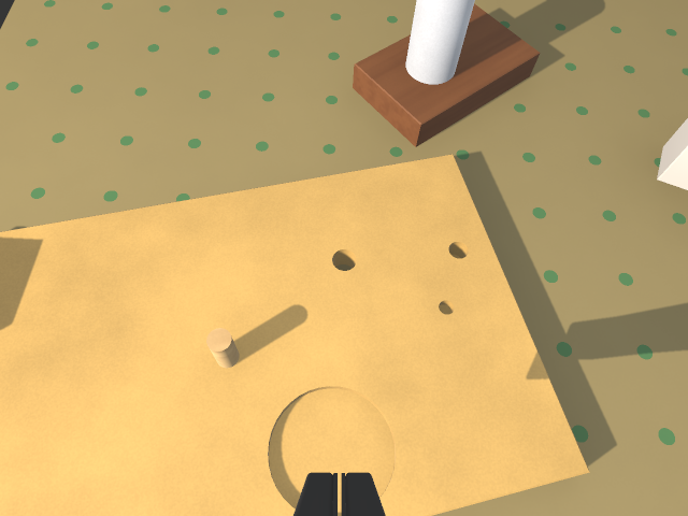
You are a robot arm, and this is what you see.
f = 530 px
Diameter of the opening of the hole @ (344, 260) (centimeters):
0.9
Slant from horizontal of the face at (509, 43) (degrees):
0
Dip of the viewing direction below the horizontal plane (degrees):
61
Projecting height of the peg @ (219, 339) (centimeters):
1.8
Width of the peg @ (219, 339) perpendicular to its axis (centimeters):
0.8
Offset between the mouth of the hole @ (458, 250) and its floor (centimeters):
1.0
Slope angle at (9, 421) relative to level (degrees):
0
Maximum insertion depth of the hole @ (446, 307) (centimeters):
0.4
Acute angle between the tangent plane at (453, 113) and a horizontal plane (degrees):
90
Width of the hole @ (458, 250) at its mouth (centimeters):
0.8
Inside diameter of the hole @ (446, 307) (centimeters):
0.6
